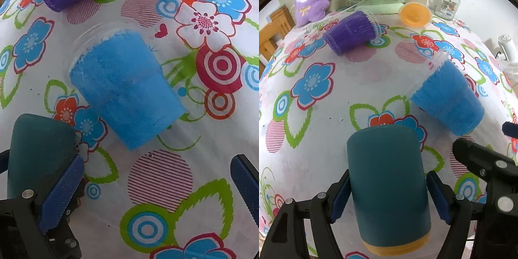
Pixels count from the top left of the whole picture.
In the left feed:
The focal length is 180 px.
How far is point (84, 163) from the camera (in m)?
0.159
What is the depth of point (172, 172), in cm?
14.9
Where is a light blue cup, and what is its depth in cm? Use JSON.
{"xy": [125, 89], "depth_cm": 11.0}
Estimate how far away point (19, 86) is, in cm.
19.2
